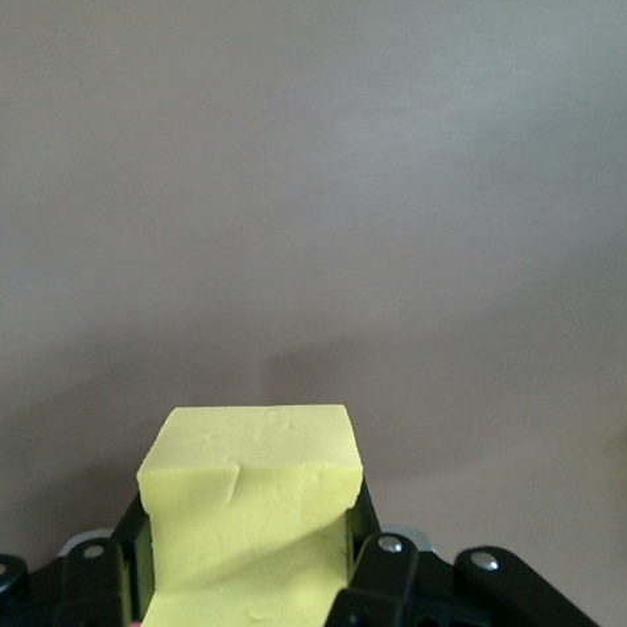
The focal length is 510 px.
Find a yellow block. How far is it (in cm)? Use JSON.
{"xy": [248, 489], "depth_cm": 12.9}
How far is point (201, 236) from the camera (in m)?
0.228
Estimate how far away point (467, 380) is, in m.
0.233
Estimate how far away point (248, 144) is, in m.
0.222
